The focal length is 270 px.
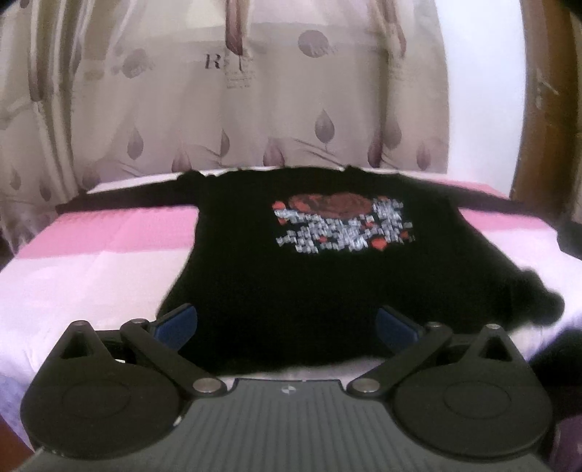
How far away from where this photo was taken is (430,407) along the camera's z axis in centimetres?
4.8

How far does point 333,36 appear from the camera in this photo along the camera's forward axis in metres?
0.523

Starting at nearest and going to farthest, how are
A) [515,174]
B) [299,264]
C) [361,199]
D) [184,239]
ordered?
1. [299,264]
2. [184,239]
3. [361,199]
4. [515,174]

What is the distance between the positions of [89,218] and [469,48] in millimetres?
1110

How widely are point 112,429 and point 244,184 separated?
1.749 feet

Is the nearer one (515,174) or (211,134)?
(211,134)

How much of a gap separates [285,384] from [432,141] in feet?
2.750

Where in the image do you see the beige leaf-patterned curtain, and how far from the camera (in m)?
(291, 109), 0.632 m

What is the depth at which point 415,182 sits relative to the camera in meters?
0.586

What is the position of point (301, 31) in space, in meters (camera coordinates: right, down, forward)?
(0.034, -0.515, 0.511)

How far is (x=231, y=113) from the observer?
61.8 cm

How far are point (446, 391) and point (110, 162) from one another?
32.58 inches

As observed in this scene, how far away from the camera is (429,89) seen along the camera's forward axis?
59.9cm

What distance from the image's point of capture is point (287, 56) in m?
0.548

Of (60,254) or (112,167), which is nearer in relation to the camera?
(60,254)

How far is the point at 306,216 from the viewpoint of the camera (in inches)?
16.85

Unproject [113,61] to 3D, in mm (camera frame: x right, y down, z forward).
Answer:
(-443, -473, 474)

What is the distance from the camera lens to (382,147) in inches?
27.26

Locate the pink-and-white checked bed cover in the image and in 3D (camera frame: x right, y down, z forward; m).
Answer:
[91, 269], at (-0.277, 0.033, 0.316)
